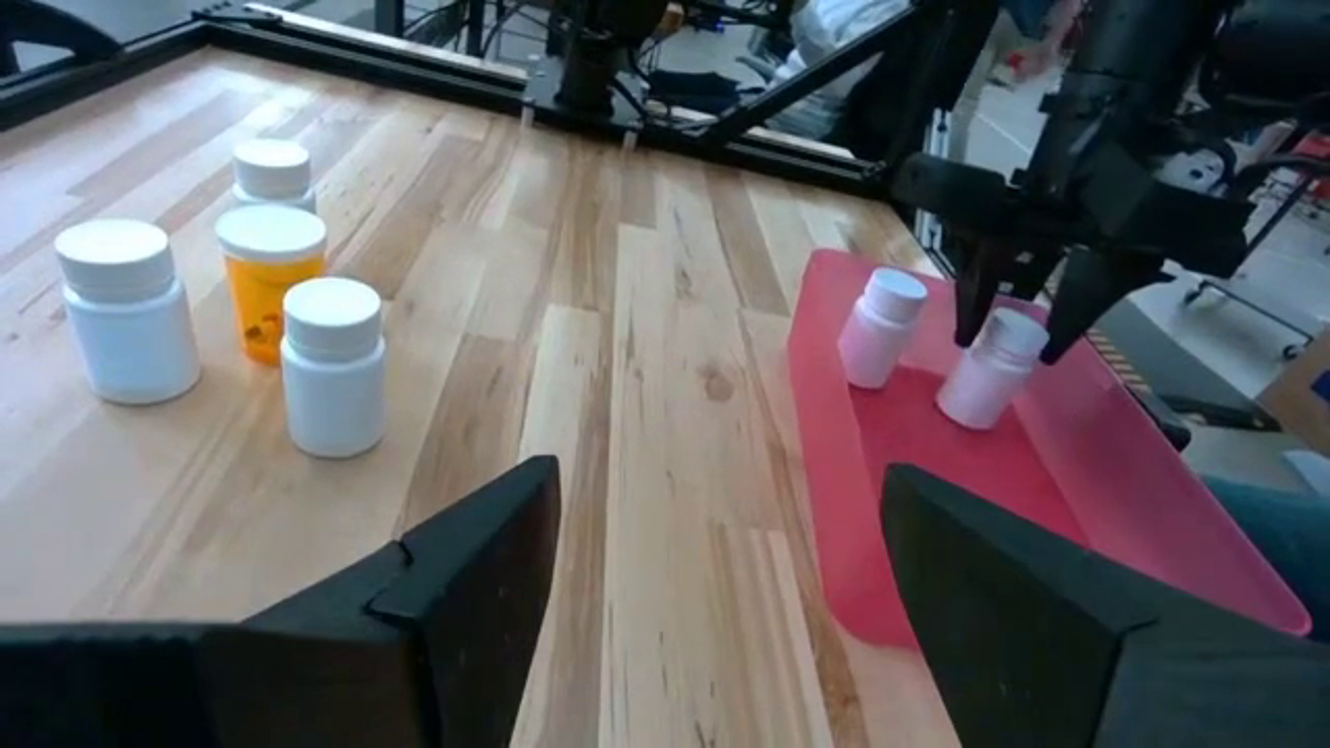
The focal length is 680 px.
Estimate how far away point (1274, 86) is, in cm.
30.3
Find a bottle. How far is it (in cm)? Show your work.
Location: (127, 304)
Edge pixels: (100, 220), (157, 402)
Size in pixels = sqrt((157 - 100)^2 + (402 - 220)^2) = 191 px
Physical size ≈ 7.8 cm
Distance = focal length * physical size / size in pixels = 680 * 7.8 / 191 = 27.8 cm
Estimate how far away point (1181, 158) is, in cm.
32.4
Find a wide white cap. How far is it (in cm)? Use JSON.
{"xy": [329, 304], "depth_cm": 26.8}
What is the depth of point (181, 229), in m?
0.401
